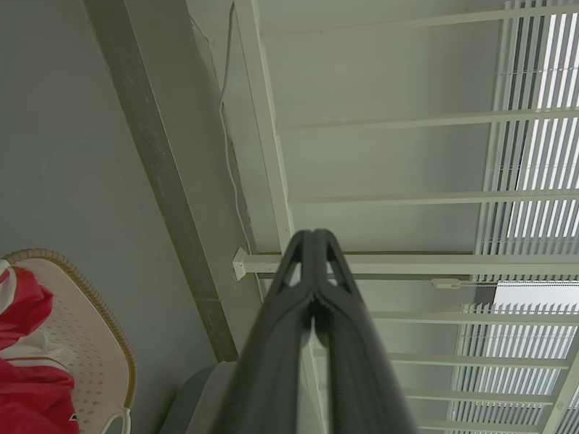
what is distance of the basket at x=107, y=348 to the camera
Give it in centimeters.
48 centimeters
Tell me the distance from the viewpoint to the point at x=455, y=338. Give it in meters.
1.11 meters
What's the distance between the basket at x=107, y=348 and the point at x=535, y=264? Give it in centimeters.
95 centimeters
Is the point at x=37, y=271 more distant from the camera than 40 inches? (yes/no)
No
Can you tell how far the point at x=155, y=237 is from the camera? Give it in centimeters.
78 centimeters
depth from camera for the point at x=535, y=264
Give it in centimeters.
85 centimeters
